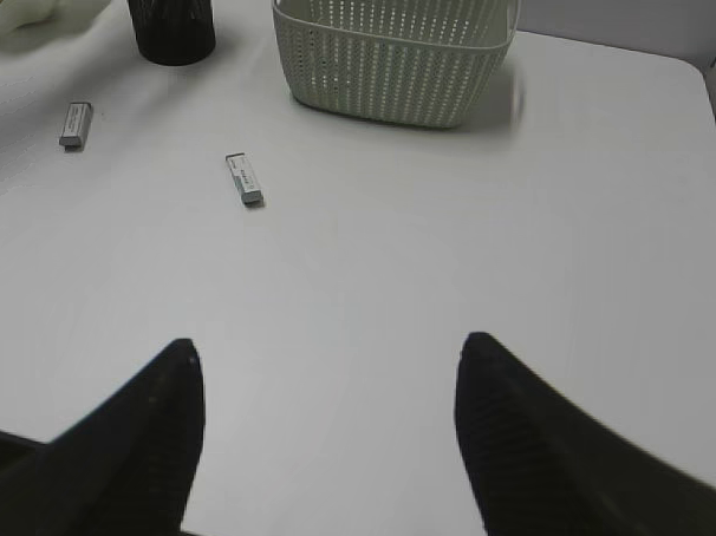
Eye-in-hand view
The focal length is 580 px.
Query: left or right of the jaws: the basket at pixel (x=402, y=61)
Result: right
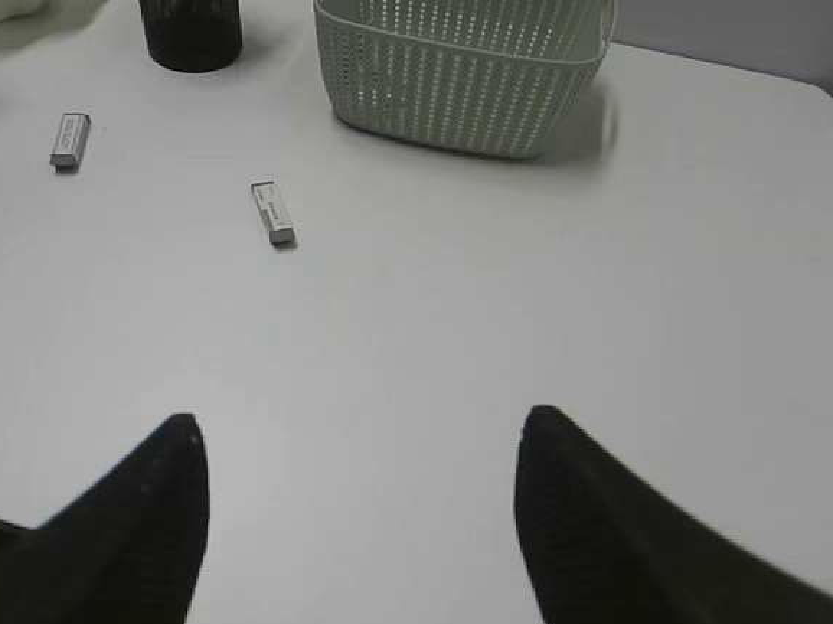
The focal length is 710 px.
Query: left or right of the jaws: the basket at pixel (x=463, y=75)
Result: right
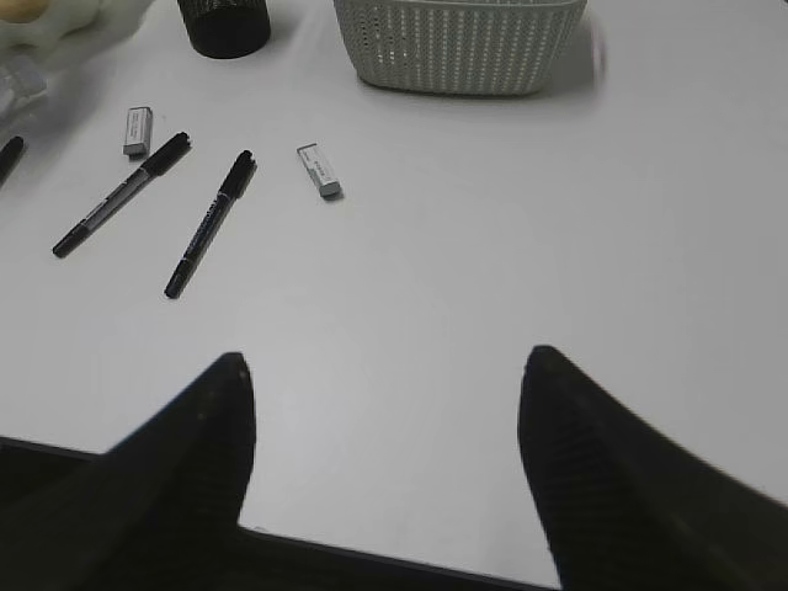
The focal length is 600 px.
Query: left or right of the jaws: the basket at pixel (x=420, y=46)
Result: right
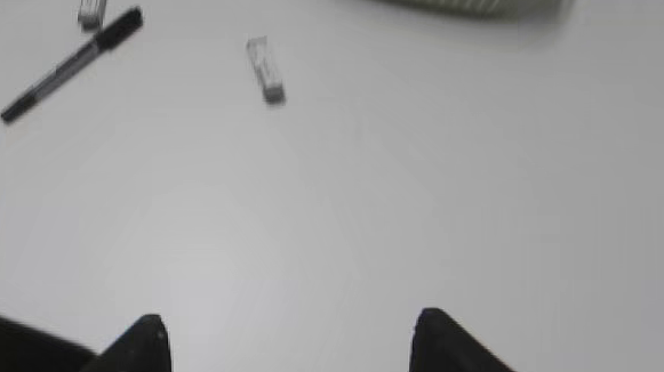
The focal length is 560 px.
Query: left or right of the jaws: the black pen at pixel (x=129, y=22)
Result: left
